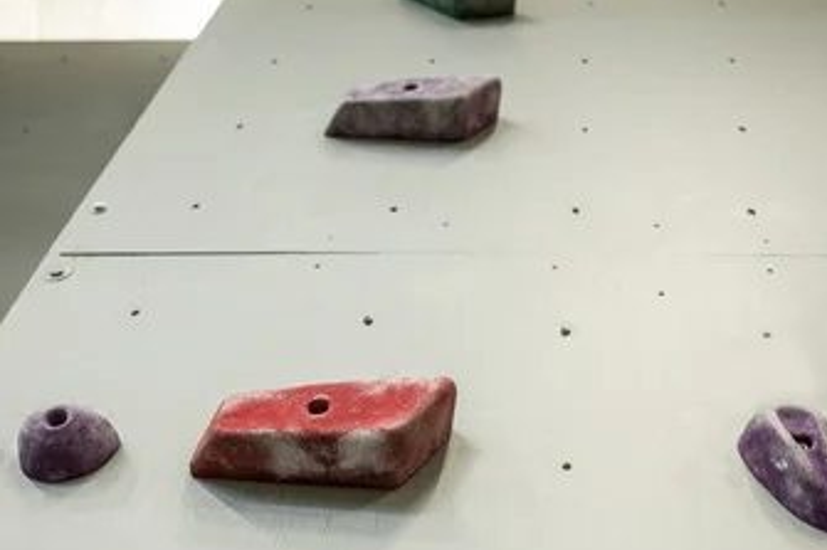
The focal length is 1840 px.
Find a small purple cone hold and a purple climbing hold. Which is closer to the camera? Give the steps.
Small purple cone hold: pixel (801, 467), depth ≈ 166.5 cm
Purple climbing hold: pixel (420, 109), depth ≈ 217.5 cm
Comparison: 166.5 < 217.5
Closer to the camera: small purple cone hold
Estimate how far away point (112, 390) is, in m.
1.811
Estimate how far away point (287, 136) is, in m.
2.230
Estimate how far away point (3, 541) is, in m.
1.662
